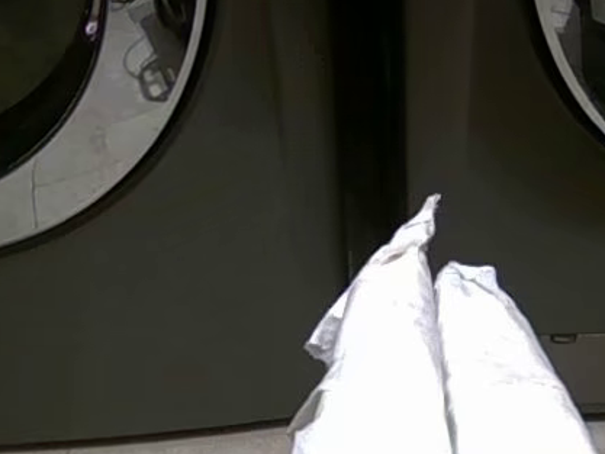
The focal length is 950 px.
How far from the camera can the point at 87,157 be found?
2.394 ft

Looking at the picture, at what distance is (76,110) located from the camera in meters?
0.703

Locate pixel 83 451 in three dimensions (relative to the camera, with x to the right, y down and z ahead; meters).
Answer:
(-0.235, 0.244, 1.012)

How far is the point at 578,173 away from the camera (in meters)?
0.743

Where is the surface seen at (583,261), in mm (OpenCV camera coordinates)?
(247, 30, 809)

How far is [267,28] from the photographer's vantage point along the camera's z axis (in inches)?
26.83

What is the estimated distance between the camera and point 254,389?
957 millimetres

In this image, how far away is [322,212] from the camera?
32.05 inches

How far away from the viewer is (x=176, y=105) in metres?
0.707

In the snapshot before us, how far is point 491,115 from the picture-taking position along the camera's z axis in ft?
2.334

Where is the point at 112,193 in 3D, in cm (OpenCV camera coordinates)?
(-14.8, -2.5, 75.8)

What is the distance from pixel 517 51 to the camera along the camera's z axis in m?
0.670

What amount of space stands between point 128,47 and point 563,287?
428mm

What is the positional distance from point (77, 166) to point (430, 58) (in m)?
0.277

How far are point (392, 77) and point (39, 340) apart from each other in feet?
1.335
